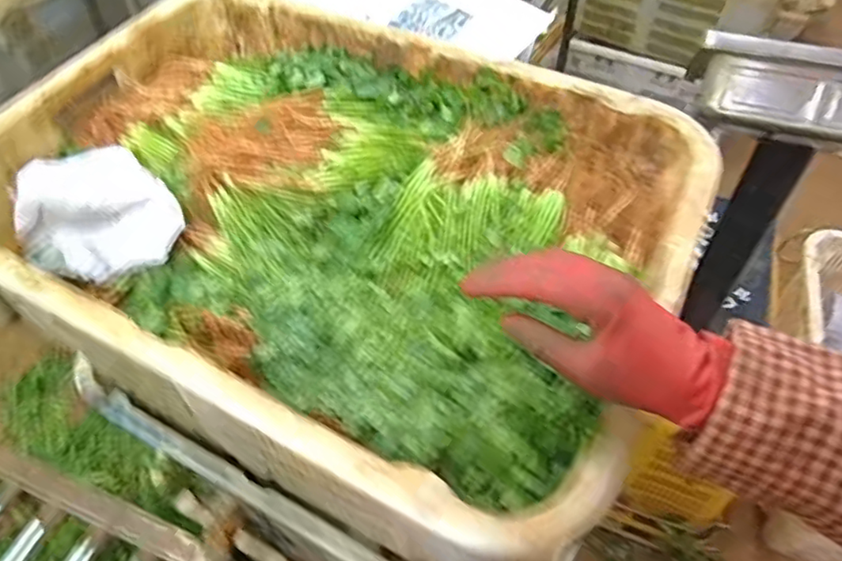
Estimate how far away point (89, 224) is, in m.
0.604
